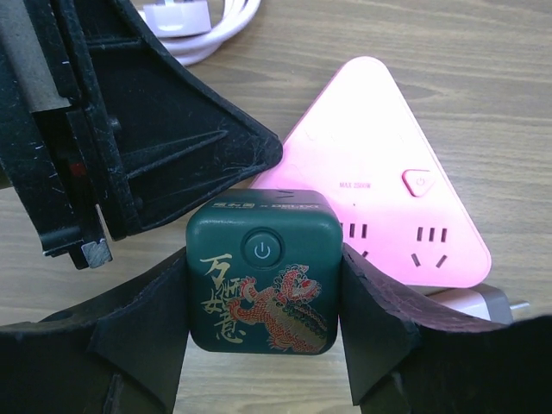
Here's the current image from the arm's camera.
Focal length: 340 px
Camera view: the pink triangular power strip at (379,165) left or right of the gripper? Format: JSON Answer: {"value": "right"}
Going 7.2 cm along the direction the fingers point: short of the pink triangular power strip at (379,165) still? Format: JSON Answer: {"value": false}
Figure out the distance from the fingertips to the dark green cube plug at (263,272). I need it in centimetres. Format: JSON Answer: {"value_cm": 3.0}
